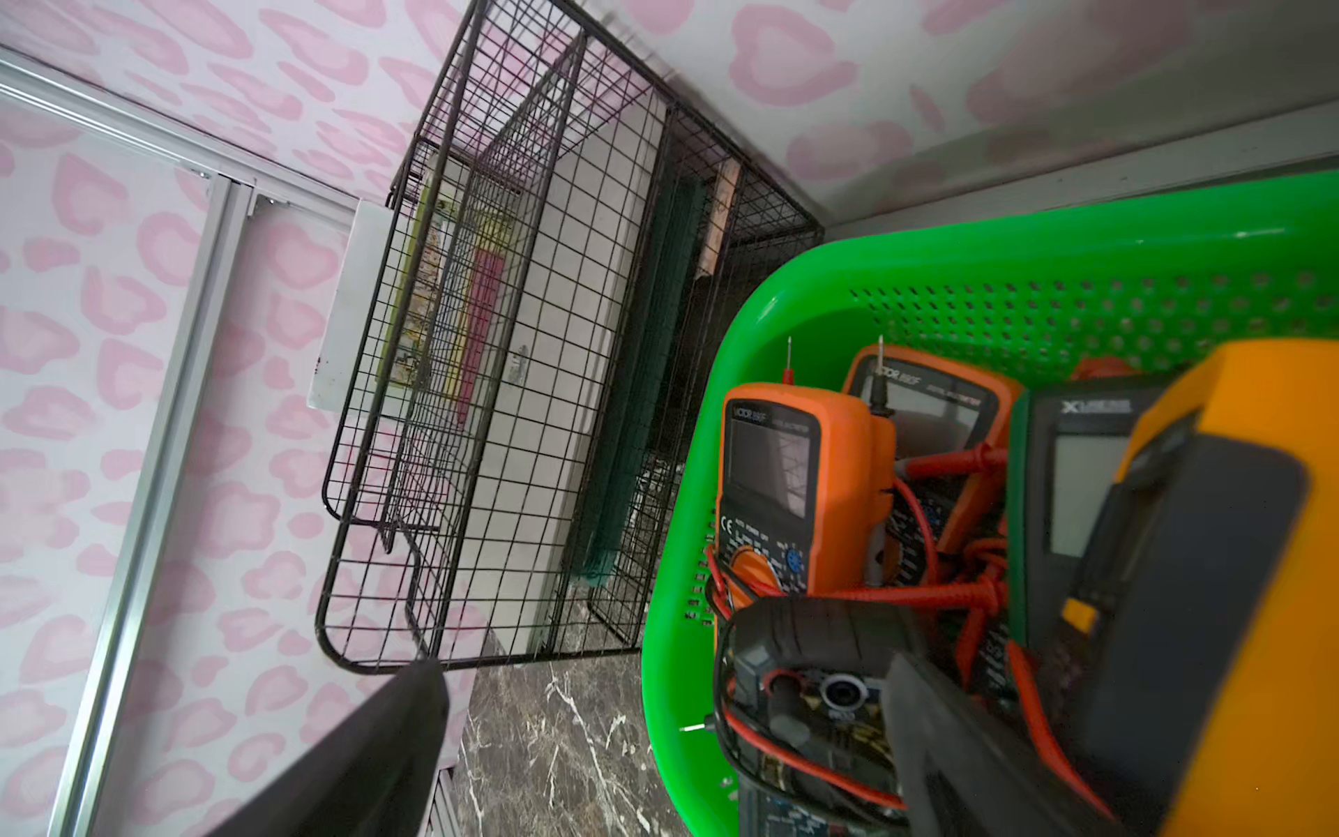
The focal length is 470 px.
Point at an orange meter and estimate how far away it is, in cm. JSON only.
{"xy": [806, 448], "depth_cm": 18.8}
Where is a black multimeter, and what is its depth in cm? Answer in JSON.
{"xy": [1076, 420], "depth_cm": 14.2}
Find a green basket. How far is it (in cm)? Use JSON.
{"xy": [1146, 280], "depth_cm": 14.3}
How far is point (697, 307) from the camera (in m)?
0.312
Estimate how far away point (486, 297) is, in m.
0.411
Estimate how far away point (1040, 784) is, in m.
0.062
